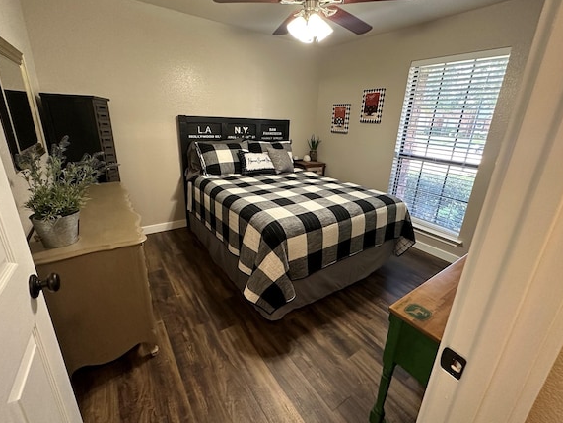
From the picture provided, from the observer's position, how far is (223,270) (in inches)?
96.5

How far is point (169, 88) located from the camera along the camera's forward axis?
2.83 meters

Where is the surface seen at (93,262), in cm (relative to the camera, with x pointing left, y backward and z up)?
(88, -125, -24)

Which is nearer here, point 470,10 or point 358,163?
point 470,10

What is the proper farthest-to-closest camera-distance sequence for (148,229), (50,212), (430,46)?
(148,229) > (430,46) > (50,212)

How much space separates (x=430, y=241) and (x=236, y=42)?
3238 millimetres

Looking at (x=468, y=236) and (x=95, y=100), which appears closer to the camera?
(x=95, y=100)

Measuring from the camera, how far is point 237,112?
334cm

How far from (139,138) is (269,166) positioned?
1.43 metres

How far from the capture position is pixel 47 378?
76 centimetres

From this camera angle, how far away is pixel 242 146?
3.13 metres

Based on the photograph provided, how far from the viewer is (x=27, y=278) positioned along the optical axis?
0.71 m

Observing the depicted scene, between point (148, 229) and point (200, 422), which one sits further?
point (148, 229)

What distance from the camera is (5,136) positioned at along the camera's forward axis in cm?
122

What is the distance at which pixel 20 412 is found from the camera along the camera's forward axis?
23.2 inches

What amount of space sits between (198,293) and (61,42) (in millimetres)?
2478

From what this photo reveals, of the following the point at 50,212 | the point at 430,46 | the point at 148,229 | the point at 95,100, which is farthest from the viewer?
the point at 148,229

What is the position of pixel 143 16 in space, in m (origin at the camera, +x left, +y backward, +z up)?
(1.35, -2.52, 1.92)

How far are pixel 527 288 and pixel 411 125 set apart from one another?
299cm

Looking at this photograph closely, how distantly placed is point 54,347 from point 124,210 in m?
0.96

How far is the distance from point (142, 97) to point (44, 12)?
0.89m

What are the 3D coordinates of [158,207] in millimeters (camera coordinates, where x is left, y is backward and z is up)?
(1478, -3178, 56)

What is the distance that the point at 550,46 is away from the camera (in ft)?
1.07
